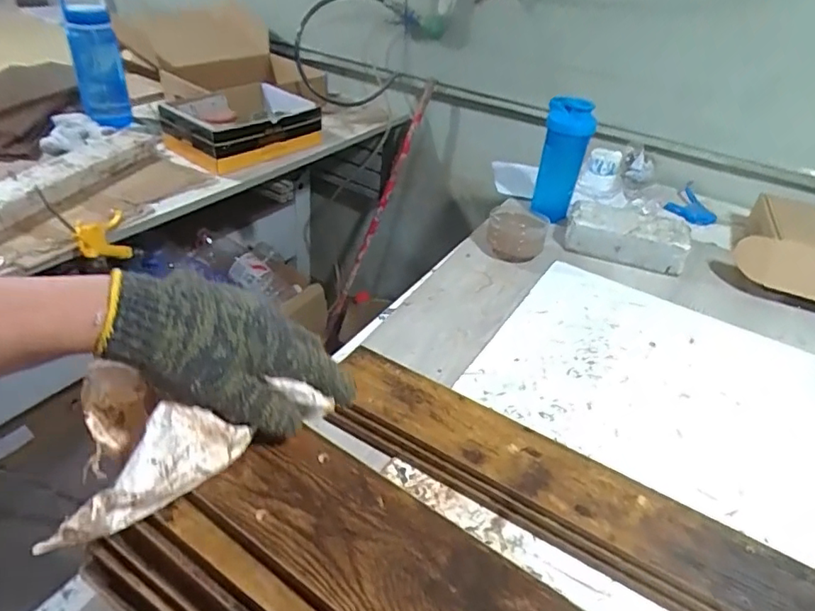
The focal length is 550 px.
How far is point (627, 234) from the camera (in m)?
0.958
